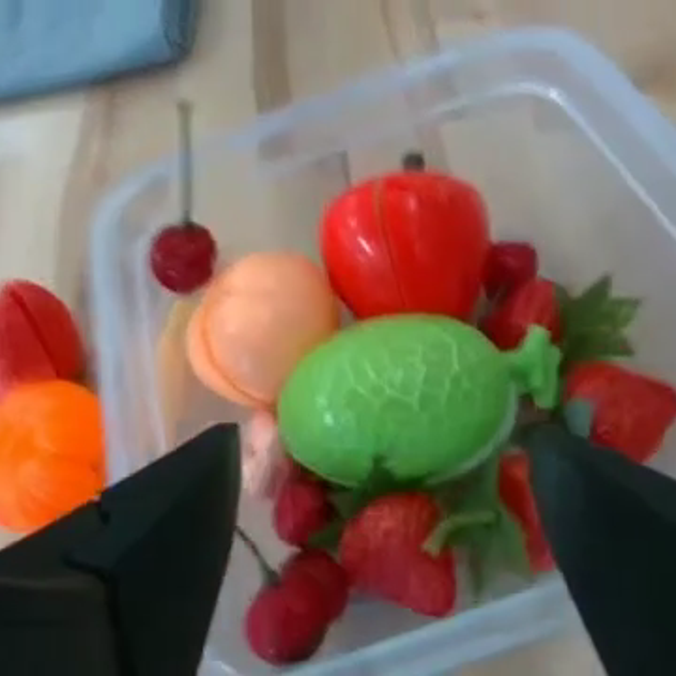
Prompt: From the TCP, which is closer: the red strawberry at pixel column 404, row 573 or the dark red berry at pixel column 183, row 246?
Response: The red strawberry

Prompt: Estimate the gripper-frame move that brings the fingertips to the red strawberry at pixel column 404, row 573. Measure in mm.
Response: Right: 8 mm, down: 53 mm and forward: 30 mm

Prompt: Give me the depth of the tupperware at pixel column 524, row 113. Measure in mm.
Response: 274 mm

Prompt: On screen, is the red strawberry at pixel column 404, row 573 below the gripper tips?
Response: Yes

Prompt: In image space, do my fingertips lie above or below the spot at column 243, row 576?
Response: Above

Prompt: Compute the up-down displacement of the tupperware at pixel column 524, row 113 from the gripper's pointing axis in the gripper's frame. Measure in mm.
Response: Up: 60 mm

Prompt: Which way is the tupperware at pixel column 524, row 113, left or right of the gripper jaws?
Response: Right

